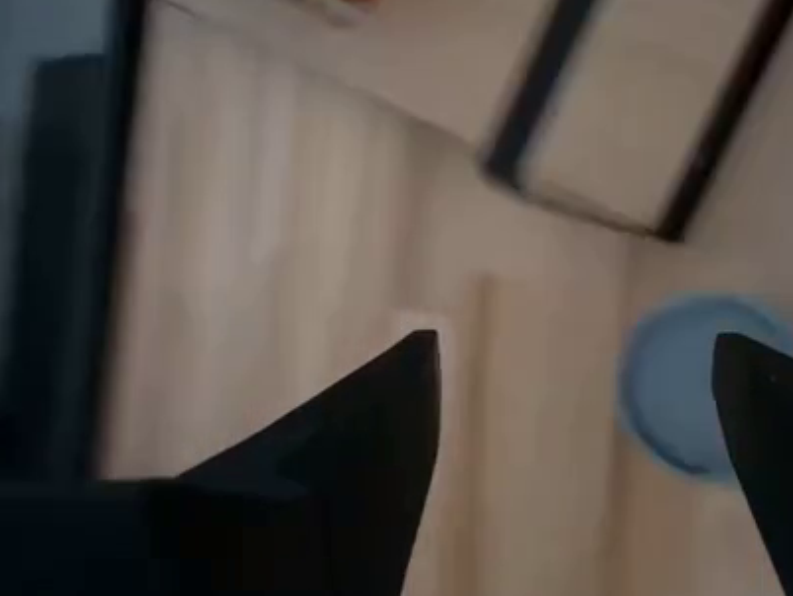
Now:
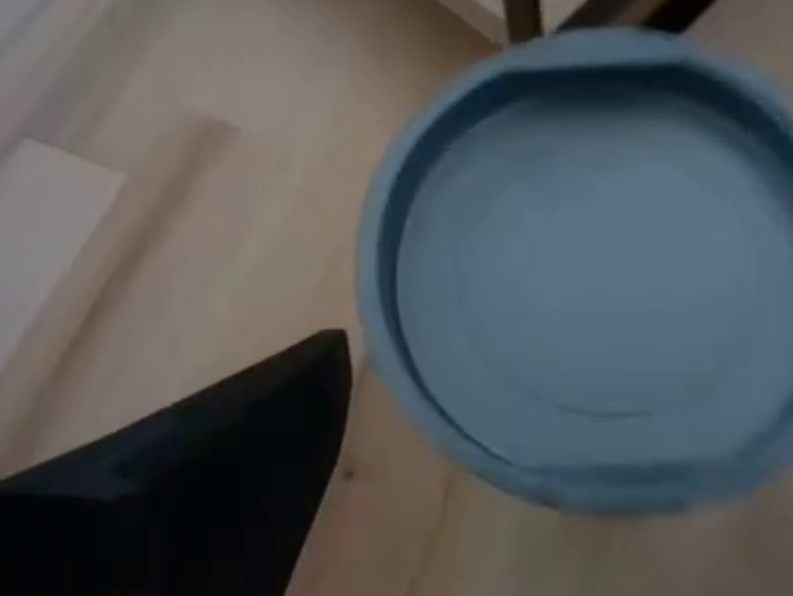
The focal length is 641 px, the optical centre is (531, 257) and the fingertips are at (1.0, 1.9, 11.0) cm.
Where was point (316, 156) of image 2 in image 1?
[553, 286]
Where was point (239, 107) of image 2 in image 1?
[495, 263]
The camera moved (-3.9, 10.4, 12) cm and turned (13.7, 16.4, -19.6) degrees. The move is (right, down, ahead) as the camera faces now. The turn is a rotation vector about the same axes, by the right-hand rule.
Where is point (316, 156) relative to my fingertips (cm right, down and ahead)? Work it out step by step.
In image 1: (553, 286)
Lens distortion: small
Corrected for the turn = (553, 286) rotated by (-13.7, -16.4, 19.6) degrees = (326, 419)
Parallax in y = 419 - 156 = 263 px
Pixels from centre = 419 - 257 = 162 px
Depth = (focal length · move down - pixels from centre · move ahead) / parallax = (641 · 10.4 - 162 · 12) / 263 = (6666.4 - 1944) / 263 = 4722.4 / 263 = 18.0 cm
Right of the camera = (x - centre x) · depth / focal length = (316 - 531) · 18.0 / 641 = -6.0 cm
Down from the camera = (y - centre y) · depth / focal length = (156 - 257) · 18.0 / 641 = -2.8 cm
From the fingertips = (right, down, depth) - fingertips = (-6.0, -2.8, 18.0) - (1.0, 1.9, 11.0) = (-7.0, -4.7, 7.0) cm
Is that point where the fingertips would close? no
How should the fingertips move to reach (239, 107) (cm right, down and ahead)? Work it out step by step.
In image 1: (495, 263)
Lens distortion: small
Corrected for the turn = (495, 263) rotated by (-13.7, -16.4, 19.6) degrees = (274, 376)
Parallax in y = 376 - 107 = 269 px
Pixels from centre = 376 - 257 = 119 px
Depth = (focal length · move down - pixels from centre · move ahead) / parallax = (641 · 10.4 - 119 · 12) / 269 = (6666.4 - 1428) / 269 = 5238.4 / 269 = 19.5 cm
Right of the camera = (x - centre x) · depth / focal length = (239 - 531) · 19.5 / 641 = -8.9 cm
Down from the camera = (y - centre y) · depth / focal length = (107 - 257) · 19.5 / 641 = -4.6 cm
From the fingertips = (right, down, depth) - fingertips = (-8.9, -4.6, 19.5) - (1.0, 1.9, 11.0) = (-9.9, -6.5, 8.5) cm
Is that point where the fingertips would close? no
